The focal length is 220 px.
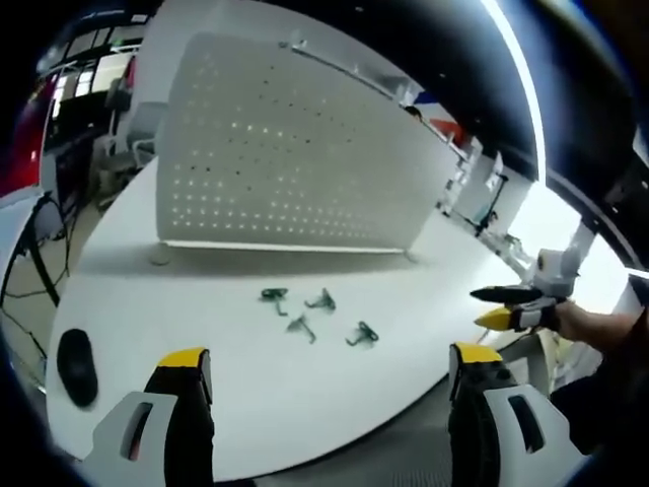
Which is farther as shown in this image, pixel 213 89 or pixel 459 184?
pixel 459 184

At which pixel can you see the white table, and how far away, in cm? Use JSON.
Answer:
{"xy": [335, 396], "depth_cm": 22.8}

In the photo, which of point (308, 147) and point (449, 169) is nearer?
point (308, 147)

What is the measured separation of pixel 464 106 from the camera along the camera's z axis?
8.774 ft

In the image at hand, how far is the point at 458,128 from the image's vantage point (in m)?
3.461

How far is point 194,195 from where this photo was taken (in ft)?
0.984

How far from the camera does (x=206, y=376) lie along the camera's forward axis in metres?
0.078

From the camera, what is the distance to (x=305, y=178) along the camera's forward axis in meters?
0.379

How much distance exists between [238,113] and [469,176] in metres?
5.320

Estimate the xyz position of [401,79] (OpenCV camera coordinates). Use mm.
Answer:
(1014, -2345, 2192)

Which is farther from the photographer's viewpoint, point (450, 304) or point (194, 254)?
point (450, 304)

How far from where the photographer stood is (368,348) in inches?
12.36

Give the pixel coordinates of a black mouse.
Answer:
[76,365]

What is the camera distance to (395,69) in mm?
2391

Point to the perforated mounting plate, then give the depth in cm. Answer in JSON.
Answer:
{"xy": [294, 151], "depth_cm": 33.8}

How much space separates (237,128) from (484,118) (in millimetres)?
4510

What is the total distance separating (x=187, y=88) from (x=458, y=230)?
1867 millimetres

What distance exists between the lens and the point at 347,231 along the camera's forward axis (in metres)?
0.512

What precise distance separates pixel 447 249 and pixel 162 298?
1101 mm

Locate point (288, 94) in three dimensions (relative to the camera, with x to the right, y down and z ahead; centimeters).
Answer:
(-6.2, -23.8, 26.9)
